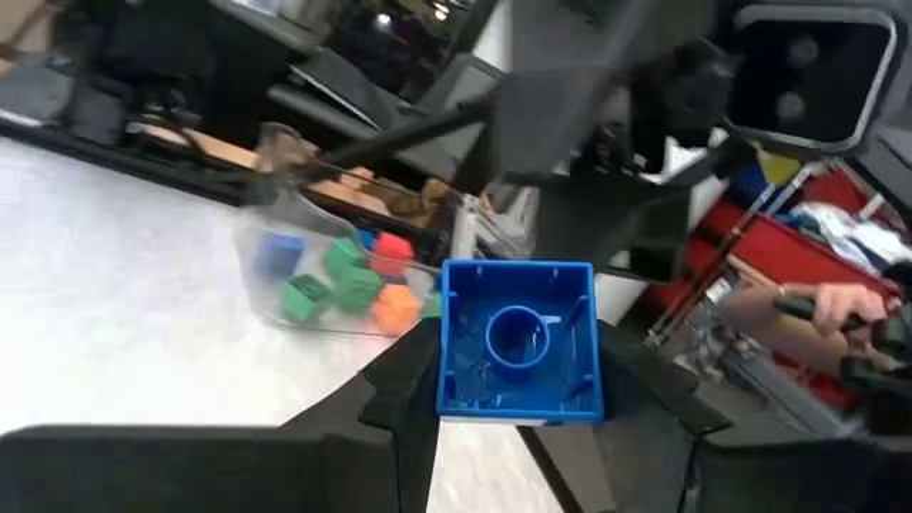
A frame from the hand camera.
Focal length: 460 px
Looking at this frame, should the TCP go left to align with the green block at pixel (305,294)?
yes
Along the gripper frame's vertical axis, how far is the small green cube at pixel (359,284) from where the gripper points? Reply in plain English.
The up/down move of the end effector in its own frame that lines it up with the small green cube at pixel (359,284) is 88 mm down.
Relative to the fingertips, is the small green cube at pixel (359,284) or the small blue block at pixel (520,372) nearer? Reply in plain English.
Of the two candidates, the small green cube at pixel (359,284) and the small blue block at pixel (520,372), the one nearest the TCP is the small blue block.
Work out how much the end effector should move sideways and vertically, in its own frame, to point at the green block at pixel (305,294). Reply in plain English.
In the end effector's frame, pointing the fingers straight at the green block at pixel (305,294) calls for a shift of 129 mm left and 88 mm down.
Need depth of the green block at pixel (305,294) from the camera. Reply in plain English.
The green block at pixel (305,294) appears at a camera distance of 352 mm.
